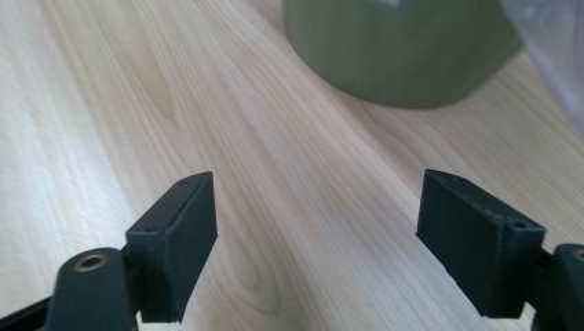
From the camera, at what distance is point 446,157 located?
0.18 meters

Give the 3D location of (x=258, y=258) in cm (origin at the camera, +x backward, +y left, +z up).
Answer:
(-14.4, 1.6, -4.5)

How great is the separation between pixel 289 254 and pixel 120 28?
0.597 feet

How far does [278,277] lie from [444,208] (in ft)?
0.28

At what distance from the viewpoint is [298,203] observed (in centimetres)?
15.9

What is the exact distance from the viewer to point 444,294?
0.15m

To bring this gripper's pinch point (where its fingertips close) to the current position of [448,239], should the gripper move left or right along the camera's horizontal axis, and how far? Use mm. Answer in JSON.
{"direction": "right", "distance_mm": 34}

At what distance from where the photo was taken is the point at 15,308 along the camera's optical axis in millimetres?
125

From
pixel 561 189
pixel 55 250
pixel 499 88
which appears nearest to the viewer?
pixel 55 250

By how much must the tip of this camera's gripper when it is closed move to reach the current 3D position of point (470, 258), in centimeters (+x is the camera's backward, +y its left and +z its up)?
(3.9, -3.5, -1.6)

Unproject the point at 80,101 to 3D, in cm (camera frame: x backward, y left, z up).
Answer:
(-17.0, 12.1, 3.7)

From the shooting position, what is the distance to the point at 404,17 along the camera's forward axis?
0.14 meters

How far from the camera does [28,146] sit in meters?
0.15

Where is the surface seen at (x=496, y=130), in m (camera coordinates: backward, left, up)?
(-0.195, -0.134, 0.023)

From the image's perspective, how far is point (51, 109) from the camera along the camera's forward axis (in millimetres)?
166

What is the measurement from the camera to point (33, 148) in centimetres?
15.5

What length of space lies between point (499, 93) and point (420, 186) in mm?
104

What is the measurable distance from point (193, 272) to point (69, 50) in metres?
0.18

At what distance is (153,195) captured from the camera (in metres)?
0.15

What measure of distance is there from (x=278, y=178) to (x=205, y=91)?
0.07 meters

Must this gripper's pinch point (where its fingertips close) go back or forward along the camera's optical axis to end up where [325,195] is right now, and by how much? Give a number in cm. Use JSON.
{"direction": "forward", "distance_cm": 5.0}

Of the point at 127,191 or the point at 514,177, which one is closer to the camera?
the point at 127,191

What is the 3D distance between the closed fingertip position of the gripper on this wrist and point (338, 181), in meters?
0.06

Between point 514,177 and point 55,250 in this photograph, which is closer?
point 55,250

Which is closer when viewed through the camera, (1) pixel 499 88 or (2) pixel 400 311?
(2) pixel 400 311

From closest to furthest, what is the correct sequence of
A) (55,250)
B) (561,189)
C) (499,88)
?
(55,250) → (561,189) → (499,88)

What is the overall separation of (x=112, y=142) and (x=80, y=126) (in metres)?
0.02
